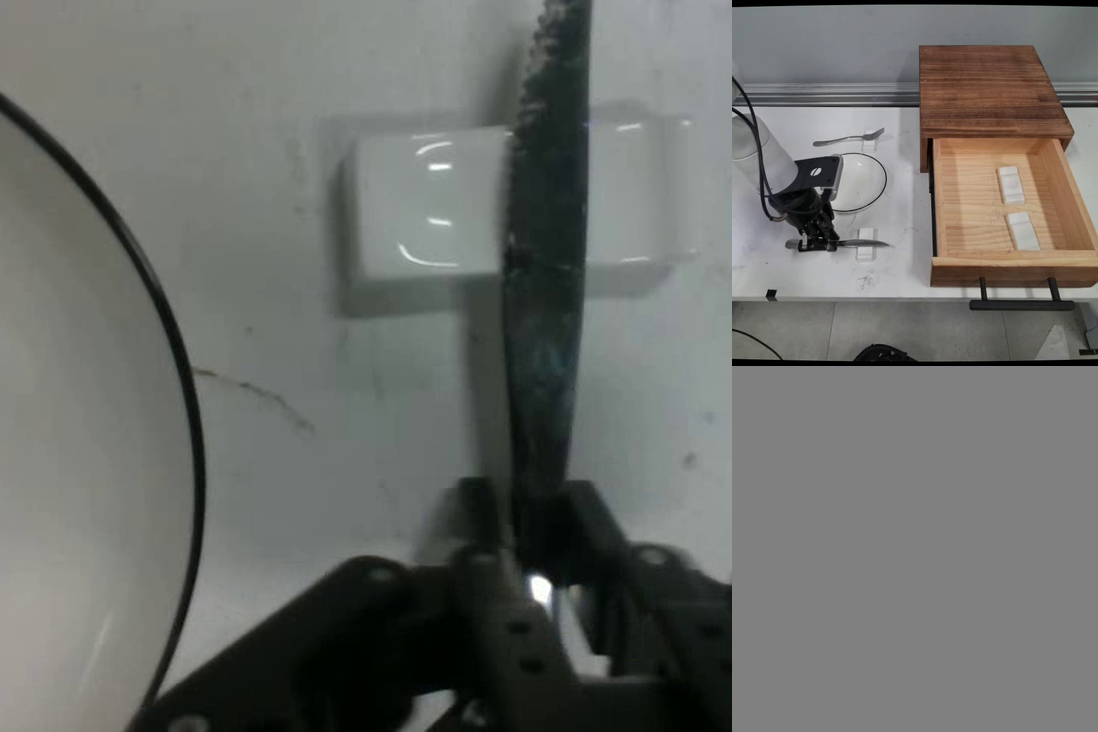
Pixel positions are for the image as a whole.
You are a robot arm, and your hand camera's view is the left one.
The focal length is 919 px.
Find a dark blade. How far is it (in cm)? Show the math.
Position in the image: (548, 305)
Endpoints: (502, 245), (586, 248)
Span in the image = sqrt((586 - 502)^2 + (248 - 245)^2) = 84 px
True span ≈ 1.7 cm
Depth = focal length * true span / span in the image = 919 * 1.7 / 84 = 18.6 cm
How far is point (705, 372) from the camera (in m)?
0.209
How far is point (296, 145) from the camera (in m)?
0.202
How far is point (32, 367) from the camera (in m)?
0.197
